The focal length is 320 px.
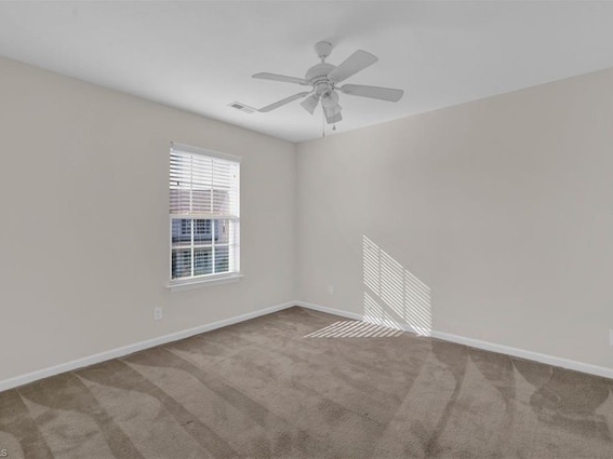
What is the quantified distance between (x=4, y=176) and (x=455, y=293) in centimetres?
431

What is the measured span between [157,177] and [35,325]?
5.58 feet

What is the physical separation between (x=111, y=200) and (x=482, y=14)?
133 inches

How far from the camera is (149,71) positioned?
274 cm

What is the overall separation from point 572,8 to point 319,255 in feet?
12.1

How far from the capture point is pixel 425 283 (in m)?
3.76

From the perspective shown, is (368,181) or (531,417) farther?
(368,181)

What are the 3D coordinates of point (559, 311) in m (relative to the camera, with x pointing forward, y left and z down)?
(2.92, -2.32, 0.75)

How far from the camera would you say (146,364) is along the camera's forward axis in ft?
9.73

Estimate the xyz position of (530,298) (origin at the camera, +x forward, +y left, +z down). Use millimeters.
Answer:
(3071, -2159, 668)

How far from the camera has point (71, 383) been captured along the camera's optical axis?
259 cm

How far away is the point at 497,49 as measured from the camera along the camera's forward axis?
2.40 m

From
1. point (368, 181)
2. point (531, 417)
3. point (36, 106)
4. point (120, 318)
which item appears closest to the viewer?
point (531, 417)

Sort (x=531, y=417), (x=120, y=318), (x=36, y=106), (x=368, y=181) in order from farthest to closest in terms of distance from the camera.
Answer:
(x=368, y=181) → (x=120, y=318) → (x=36, y=106) → (x=531, y=417)

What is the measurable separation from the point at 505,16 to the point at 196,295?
3809 millimetres

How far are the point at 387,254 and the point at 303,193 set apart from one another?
1.70 meters

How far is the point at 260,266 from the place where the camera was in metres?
4.61

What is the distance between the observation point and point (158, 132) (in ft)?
11.3

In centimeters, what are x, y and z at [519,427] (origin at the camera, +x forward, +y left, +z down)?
(205, -137, 128)

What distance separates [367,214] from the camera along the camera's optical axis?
432 centimetres

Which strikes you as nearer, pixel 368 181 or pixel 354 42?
pixel 354 42

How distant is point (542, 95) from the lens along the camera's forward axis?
299 cm

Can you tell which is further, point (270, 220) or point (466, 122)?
point (270, 220)
